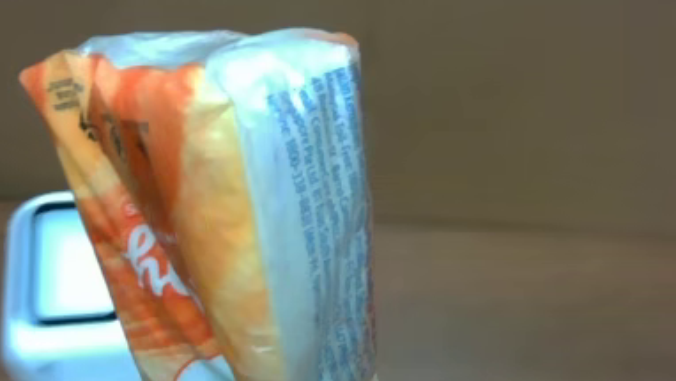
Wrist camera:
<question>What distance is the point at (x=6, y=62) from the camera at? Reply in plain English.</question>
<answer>The point at (x=6, y=62) sits about 37.1 cm away.</answer>
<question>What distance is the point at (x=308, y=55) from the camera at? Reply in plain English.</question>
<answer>The point at (x=308, y=55) sits about 6.9 cm away.</answer>
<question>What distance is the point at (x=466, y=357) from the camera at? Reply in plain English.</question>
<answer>The point at (x=466, y=357) sits about 42.2 cm away.</answer>
